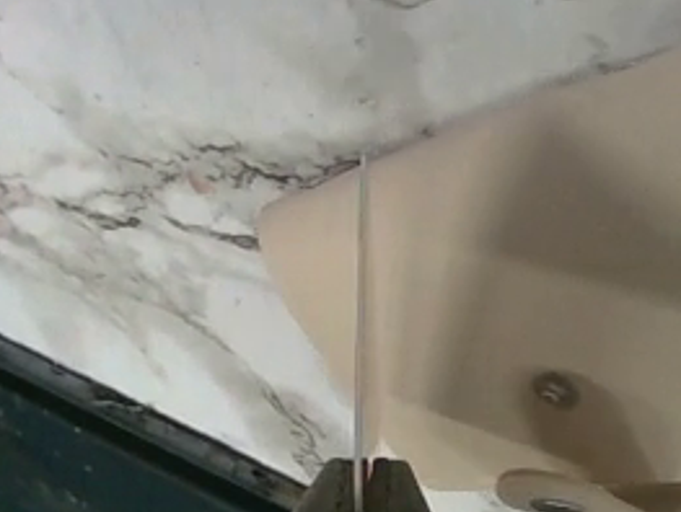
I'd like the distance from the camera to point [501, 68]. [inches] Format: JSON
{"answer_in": 7.1}
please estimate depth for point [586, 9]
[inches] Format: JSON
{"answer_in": 6.5}
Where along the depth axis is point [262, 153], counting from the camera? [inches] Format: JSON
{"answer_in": 8.8}
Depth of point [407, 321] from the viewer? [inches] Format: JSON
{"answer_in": 7.9}
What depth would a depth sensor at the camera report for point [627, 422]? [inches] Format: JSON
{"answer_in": 7.2}
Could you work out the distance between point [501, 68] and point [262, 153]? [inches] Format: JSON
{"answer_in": 2.5}
